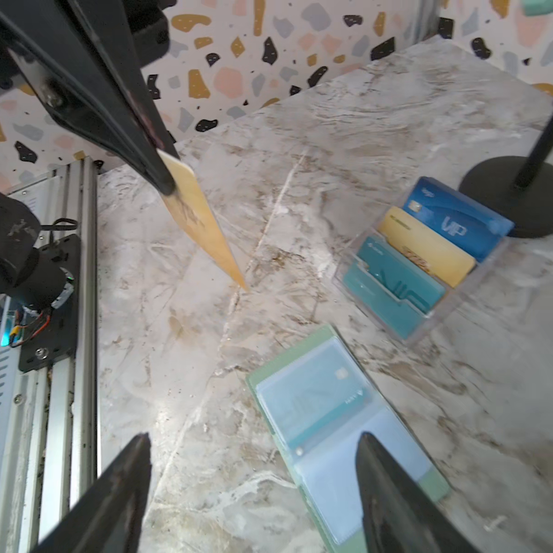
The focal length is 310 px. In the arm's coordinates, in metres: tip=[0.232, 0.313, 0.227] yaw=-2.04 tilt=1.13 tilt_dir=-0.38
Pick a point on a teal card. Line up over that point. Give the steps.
Teal card: pixel (318, 397)
Spot straight below the gripper: (299, 497)
Offset right in the image ≈ 0.026 m
Offset up in the image ≈ 0.071 m
Image right, in the arm's axes = (cos(yaw), sin(yaw)) = (cos(-2.04), sin(-2.04)) = (-0.452, -0.892)
Image up, in the arm's axes = (-sin(yaw), cos(yaw)) = (0.892, -0.452)
Move = offset right * image right + offset up * image up = 0.026 * (-0.452, -0.892) + 0.071 * (0.892, -0.452) = (0.052, -0.055) m
Goal = tip + move = (0.232, 0.313) + (0.052, -0.055) = (0.284, 0.258) m
Distance to move = sqrt(0.052^2 + (-0.055)^2) = 0.076 m
Lined up before the move (within 0.02 m)? 0.076 >= 0.02, so no
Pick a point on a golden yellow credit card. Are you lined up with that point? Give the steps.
Golden yellow credit card: pixel (200, 220)
Spot straight below the gripper: (299, 497)
Offset right in the image ≈ -0.017 m
Offset up in the image ≈ 0.081 m
Image right, in the arm's axes = (cos(yaw), sin(yaw)) = (cos(-2.04), sin(-2.04)) = (-0.452, -0.892)
Image up, in the arm's axes = (-sin(yaw), cos(yaw)) = (0.892, -0.452)
Move = offset right * image right + offset up * image up = -0.017 * (-0.452, -0.892) + 0.081 * (0.892, -0.452) = (0.080, -0.021) m
Goal = tip + move = (0.232, 0.313) + (0.080, -0.021) = (0.312, 0.292) m
Distance to move = sqrt(0.080^2 + (-0.021)^2) = 0.083 m
Lined up (within 0.02 m)? 0.083 >= 0.02, so no
